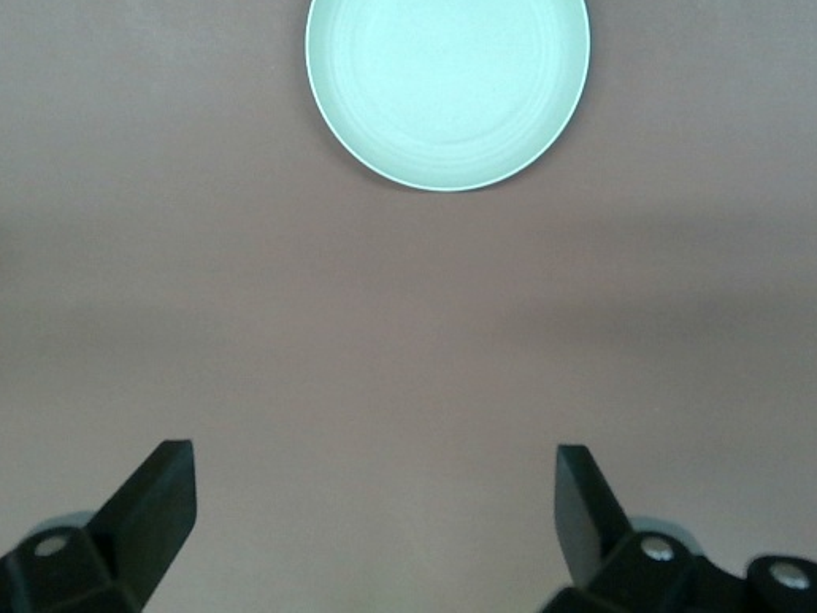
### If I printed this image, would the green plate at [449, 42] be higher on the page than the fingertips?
Yes.

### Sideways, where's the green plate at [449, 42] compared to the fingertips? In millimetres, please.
Around 38 millimetres to the right.

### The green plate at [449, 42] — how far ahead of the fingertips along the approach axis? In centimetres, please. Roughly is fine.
I'd say 36 centimetres.

